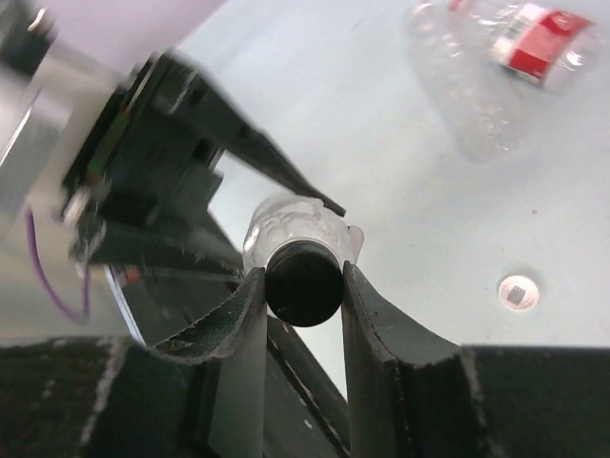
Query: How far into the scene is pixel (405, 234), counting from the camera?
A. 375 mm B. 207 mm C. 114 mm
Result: A
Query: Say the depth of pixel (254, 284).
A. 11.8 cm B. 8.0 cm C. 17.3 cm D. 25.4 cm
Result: A
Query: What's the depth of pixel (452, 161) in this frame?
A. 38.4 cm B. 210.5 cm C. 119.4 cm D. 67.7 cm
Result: A
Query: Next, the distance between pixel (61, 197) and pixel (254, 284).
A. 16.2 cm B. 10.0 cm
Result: B
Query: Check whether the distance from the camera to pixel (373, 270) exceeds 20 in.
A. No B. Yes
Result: A
